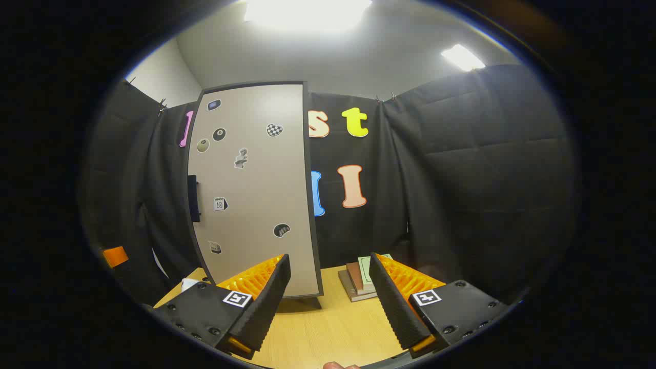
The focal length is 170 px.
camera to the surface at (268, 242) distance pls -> approximately 43.8 centimetres
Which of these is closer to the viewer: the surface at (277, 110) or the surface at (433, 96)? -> the surface at (277, 110)
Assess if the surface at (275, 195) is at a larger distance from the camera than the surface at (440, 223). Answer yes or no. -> no
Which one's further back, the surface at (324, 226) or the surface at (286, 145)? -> the surface at (324, 226)
